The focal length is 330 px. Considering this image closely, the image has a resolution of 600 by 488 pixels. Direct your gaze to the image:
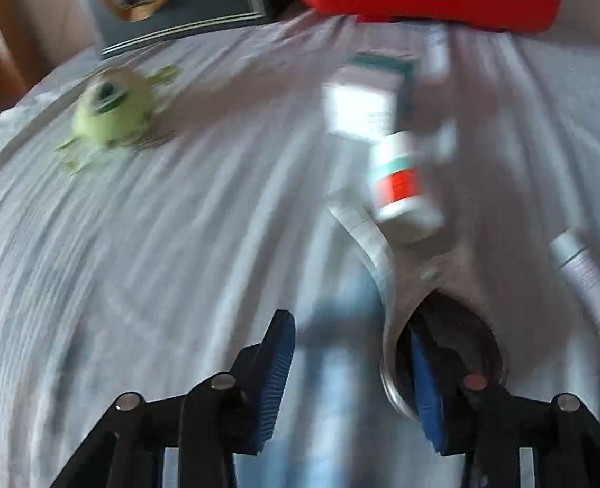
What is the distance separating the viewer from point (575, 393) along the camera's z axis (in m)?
0.090

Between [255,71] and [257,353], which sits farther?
[255,71]

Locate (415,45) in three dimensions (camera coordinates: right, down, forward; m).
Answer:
(0.100, -0.183, 0.244)

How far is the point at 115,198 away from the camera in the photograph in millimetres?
191

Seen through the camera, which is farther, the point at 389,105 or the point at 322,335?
the point at 389,105

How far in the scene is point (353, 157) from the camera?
0.175 metres

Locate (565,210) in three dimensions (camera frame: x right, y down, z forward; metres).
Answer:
(0.146, -0.018, 0.136)

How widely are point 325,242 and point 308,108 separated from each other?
0.107m

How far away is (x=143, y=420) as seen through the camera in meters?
0.064

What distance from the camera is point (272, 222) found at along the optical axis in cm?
16.0

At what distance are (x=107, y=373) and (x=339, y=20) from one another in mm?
366

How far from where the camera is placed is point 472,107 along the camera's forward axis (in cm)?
18.7

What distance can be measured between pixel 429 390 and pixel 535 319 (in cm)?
7.6

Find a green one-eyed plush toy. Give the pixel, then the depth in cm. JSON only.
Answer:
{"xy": [109, 108], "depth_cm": 17.9}

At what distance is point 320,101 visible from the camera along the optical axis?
0.682 ft

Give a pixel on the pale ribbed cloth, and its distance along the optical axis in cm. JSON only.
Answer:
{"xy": [135, 259], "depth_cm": 16.2}

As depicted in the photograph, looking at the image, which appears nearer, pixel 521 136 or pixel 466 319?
pixel 466 319

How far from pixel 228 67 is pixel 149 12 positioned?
0.561 feet

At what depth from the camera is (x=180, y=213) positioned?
173 mm
